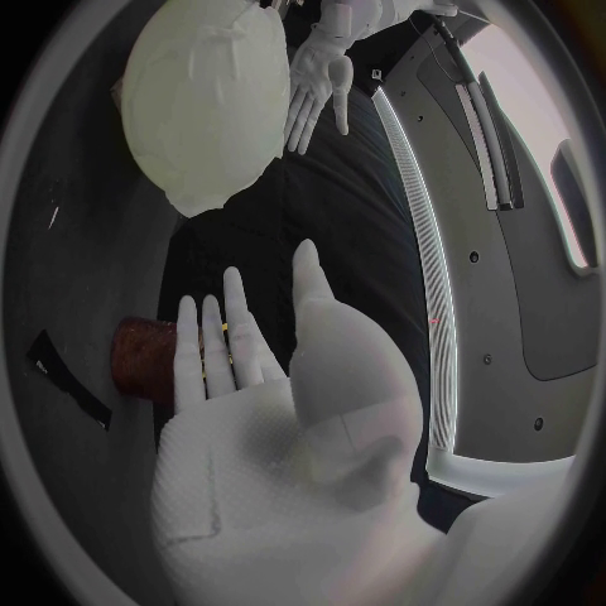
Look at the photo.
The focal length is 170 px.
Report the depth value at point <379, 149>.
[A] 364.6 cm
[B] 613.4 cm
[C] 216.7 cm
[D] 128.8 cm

D

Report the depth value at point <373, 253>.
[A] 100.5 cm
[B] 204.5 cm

A

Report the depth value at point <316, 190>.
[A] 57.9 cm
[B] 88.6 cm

B

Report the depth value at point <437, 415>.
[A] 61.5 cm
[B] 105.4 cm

B

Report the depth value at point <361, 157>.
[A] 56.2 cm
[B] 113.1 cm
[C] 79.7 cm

B

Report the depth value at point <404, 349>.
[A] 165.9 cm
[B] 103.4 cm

B

